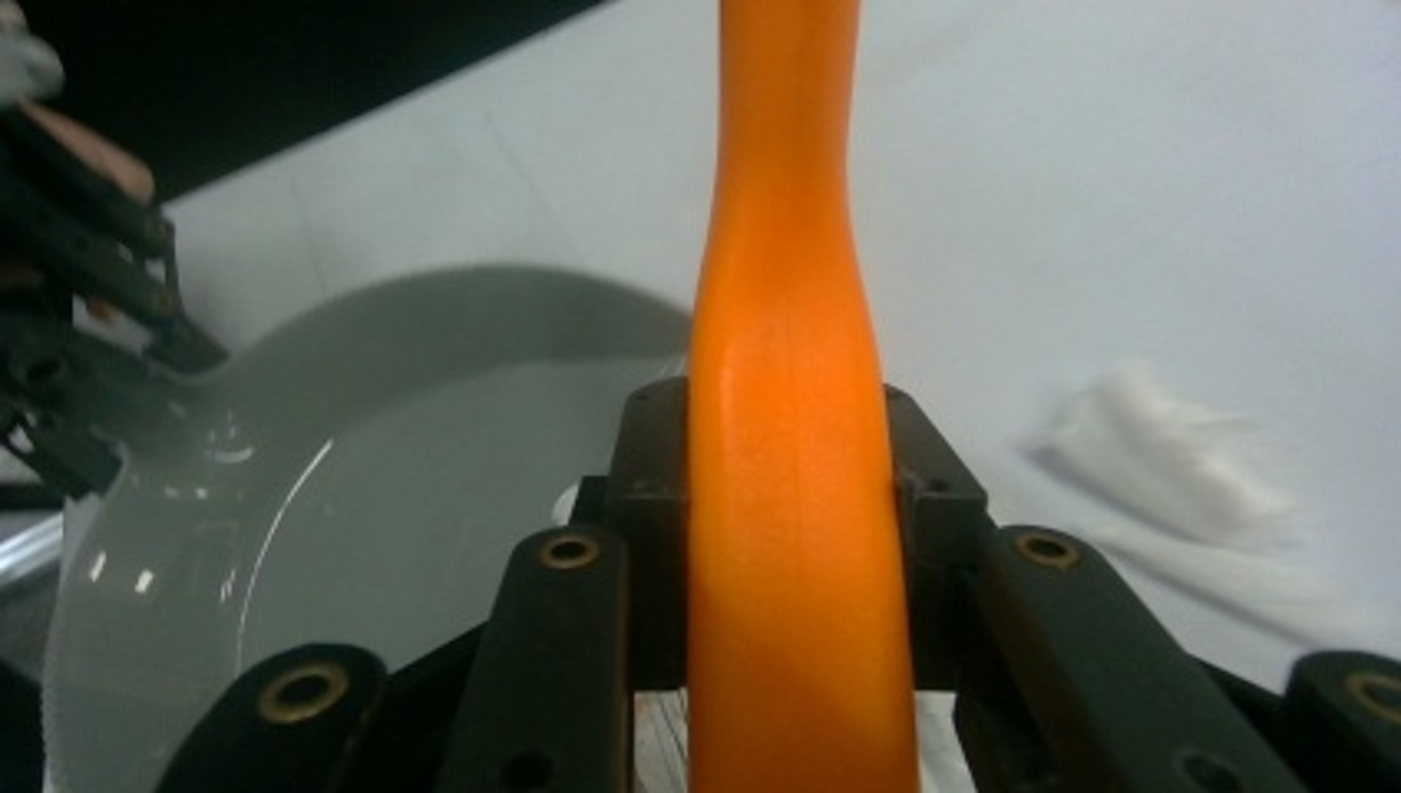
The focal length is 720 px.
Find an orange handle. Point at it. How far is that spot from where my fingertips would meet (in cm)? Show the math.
Where the fingertips would meet: at (756, 437), depth ≈ 11.2 cm
Orange handle: at (801, 636), depth ≈ 7.0 cm
Ahead = object depth − fingertip depth = 7.0 − 11.2 = -4.2 cm
Right of the fingertips ≈ 0.1 cm
Down from the fingertips ≈ 1.7 cm
Total distance = √(ahead² + right² + down²) = √((-4.2)² + 0.1² + 1.7²) = 4.5 cm
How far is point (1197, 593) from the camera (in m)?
0.155
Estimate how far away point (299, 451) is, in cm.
23.0
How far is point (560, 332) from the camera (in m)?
0.237
